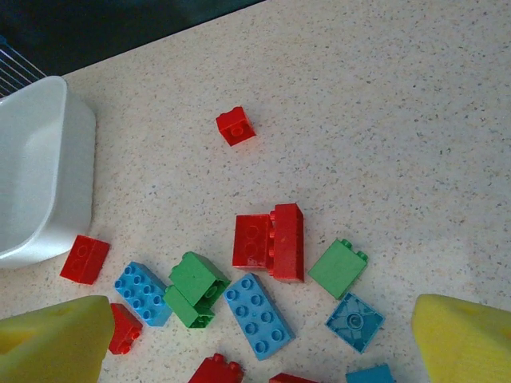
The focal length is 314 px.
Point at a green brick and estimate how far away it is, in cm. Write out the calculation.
Location: (338, 267)
Edges: (323, 288), (353, 249)
Apparent size = sqrt((353 - 323)^2 + (288 - 249)^2) = 49 px
Physical size ≈ 3.9 cm
Depth = focal length * physical size / apparent size = 314 * 3.9 / 49 = 25.0 cm
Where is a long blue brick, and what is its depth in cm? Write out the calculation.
Location: (259, 315)
Edges: (234, 282), (278, 350)
Apparent size = sqrt((278 - 234)^2 + (350 - 282)^2) = 81 px
Physical size ≈ 6.4 cm
Depth = focal length * physical size / apparent size = 314 * 6.4 / 81 = 24.8 cm
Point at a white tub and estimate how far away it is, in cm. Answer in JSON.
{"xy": [40, 175], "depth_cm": 43.8}
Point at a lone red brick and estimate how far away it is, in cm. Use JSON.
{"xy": [236, 126], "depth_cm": 32.8}
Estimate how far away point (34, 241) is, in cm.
31.7
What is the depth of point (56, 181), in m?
0.332
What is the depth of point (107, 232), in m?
0.367
